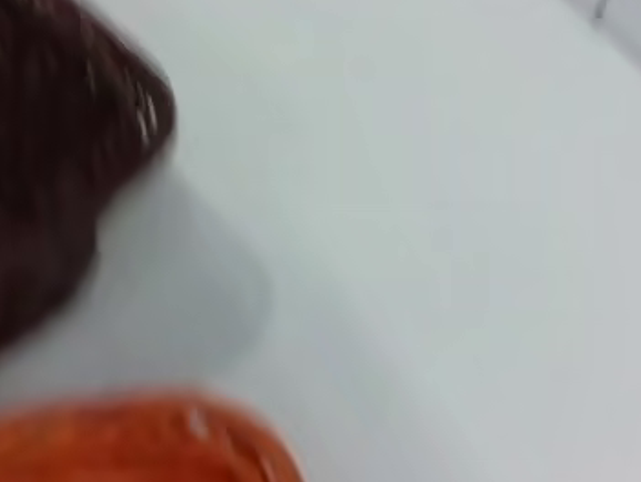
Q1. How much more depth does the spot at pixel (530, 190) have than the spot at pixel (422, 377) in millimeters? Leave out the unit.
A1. 59

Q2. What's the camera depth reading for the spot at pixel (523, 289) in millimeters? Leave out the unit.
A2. 380

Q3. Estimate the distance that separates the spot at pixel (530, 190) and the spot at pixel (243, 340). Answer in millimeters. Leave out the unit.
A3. 130

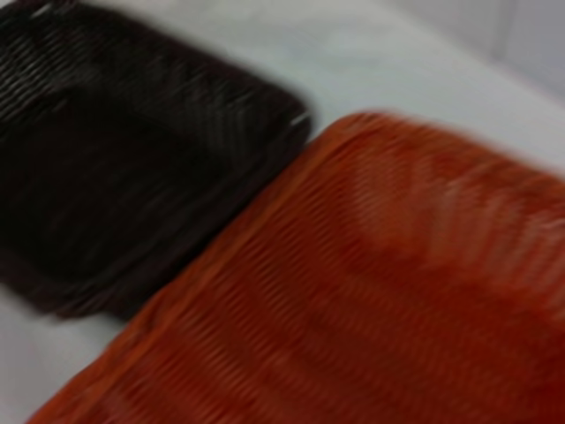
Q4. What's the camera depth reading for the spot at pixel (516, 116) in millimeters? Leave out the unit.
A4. 415

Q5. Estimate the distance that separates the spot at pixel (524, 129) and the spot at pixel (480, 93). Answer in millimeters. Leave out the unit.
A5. 53

